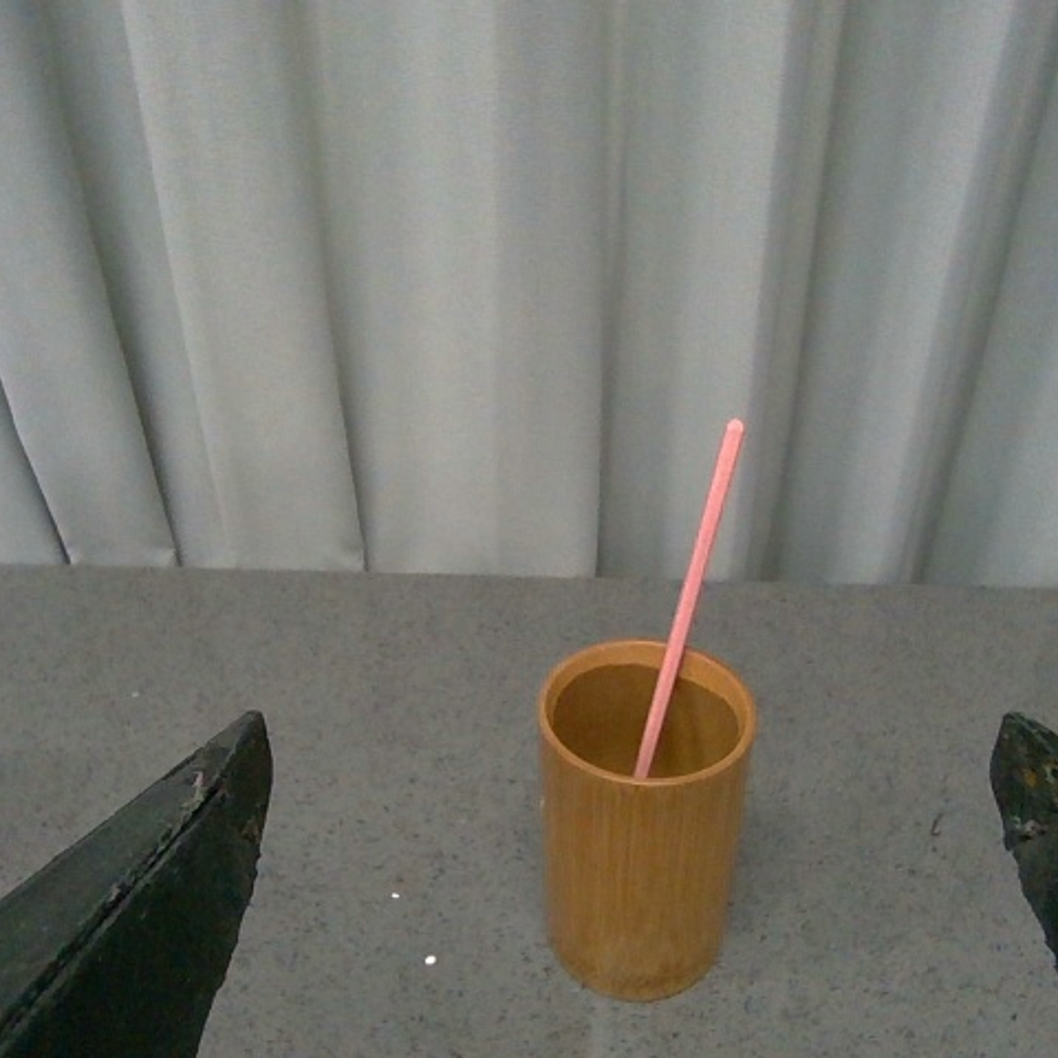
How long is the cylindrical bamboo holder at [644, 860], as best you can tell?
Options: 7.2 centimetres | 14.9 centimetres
14.9 centimetres

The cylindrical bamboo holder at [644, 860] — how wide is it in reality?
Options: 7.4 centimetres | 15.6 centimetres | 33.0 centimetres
7.4 centimetres

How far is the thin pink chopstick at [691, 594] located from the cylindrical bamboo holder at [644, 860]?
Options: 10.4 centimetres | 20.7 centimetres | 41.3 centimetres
10.4 centimetres

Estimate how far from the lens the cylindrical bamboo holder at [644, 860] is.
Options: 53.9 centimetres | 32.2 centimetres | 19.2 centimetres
32.2 centimetres

